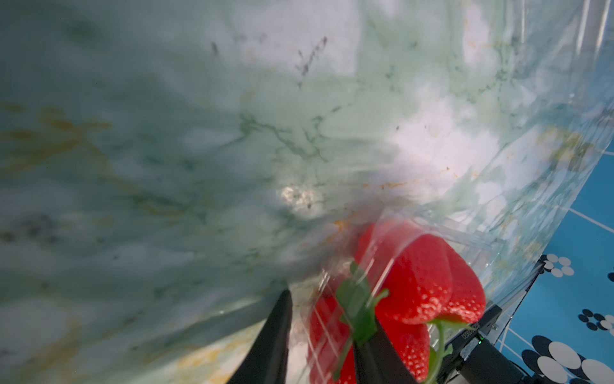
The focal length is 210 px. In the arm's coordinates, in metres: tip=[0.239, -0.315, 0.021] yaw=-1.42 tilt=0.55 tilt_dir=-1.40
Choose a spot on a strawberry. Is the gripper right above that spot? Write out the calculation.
Strawberry: pixel (463, 309)
Going straight down, the gripper lands at: (317, 302)
Offset right in the image ≈ 0.063 m
Offset up in the image ≈ -0.013 m
Image right, in the arm's axes = (cos(yaw), sin(yaw)) = (cos(-1.42), sin(-1.42)) = (0.150, -0.989)
Image up, in the arm's axes = (-sin(yaw), cos(yaw)) = (0.989, 0.150)
Move = offset right · image right + offset up · image up = 0.063 · (0.150, -0.989) + (-0.013) · (0.989, 0.150) = (-0.003, -0.064) m
Goal = tip + move = (0.239, -0.315) + (-0.003, -0.064) = (0.236, -0.379) m
Distance to move = √((-0.003)² + (-0.064)²) = 0.064 m
Lined up (within 0.02 m)? 0.064 ≥ 0.02, so no
